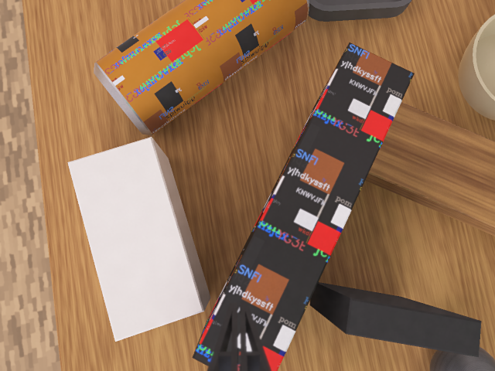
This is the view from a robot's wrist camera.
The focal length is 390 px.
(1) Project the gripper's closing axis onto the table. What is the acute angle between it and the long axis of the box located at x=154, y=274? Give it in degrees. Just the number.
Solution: 73
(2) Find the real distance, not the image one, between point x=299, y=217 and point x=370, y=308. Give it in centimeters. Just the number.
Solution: 5
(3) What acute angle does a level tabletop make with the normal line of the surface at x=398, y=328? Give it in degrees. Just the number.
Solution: 90
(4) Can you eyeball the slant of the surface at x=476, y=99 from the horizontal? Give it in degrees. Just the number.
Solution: 76
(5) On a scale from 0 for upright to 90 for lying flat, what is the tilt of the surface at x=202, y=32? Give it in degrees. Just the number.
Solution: 75
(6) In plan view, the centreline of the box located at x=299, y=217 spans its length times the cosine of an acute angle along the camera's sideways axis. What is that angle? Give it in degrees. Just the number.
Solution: 63
